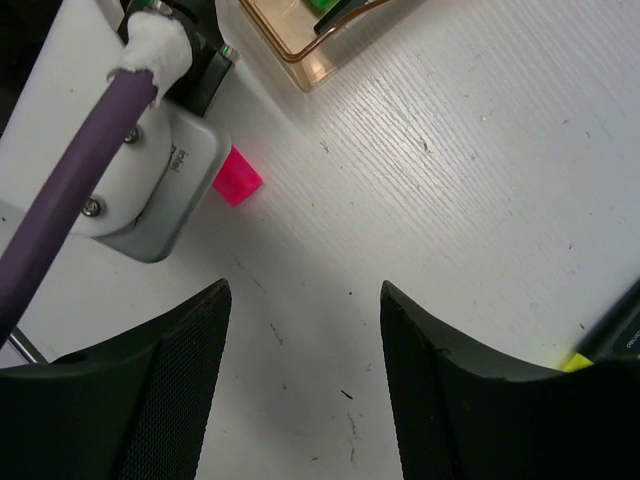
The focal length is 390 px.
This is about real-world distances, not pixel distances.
Query: Give me the direct distance from the spot at pixel x=80, y=191 to the spot at pixel x=336, y=348.
Result: 207mm
Query: i need the depth for the spot at pixel x=322, y=413
Result: 264mm
Query: Can you tell how far the spot at pixel x=336, y=348 is from the camera?
Result: 258mm
Query: Would the spot at pixel x=342, y=312 be farther from the viewpoint than the spot at pixel x=538, y=371? Write 1 for yes and 0 for no.
Result: 1
Query: Farther one, the spot at pixel x=330, y=356 or the spot at pixel x=80, y=191?
Result: the spot at pixel x=330, y=356
Query: Give the 3D distance separating the spot at pixel x=538, y=371 and the spot at pixel x=381, y=405.
Result: 207mm
Query: Estimate depth: the spot at pixel x=381, y=405.
Result: 260mm
